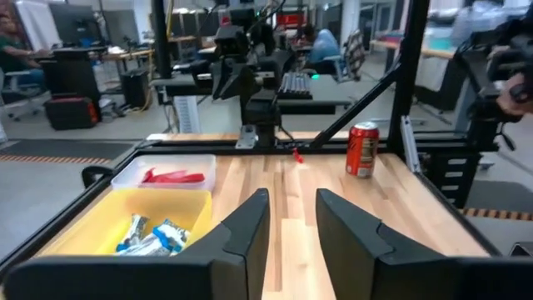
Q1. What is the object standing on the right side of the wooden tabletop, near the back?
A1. It is a red drink can.

Q2. Check whether the can seen at 362,150 measures more than 93 millimeters from side to side.
A2. No.

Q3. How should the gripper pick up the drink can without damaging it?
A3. Grip it gently around its sides and keep it upright, so it doesn't get crushed or spill.

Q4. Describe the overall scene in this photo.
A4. A pair of dark gripper fingers reaches over a light wooden tabletop surrounded by a black frame, with containers and a few objects on it. Other robotic equipment is mounted around the table. Behind it is a busy indoor workspace with desks, chairs and people.

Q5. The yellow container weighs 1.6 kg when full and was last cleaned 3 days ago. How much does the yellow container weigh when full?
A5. 1.6 kg

Q6. The can seen at 362,150, length end to end? Use a full sentence.
A6. The actual length of the can seen at 362,150 is close to 126 millimeters.

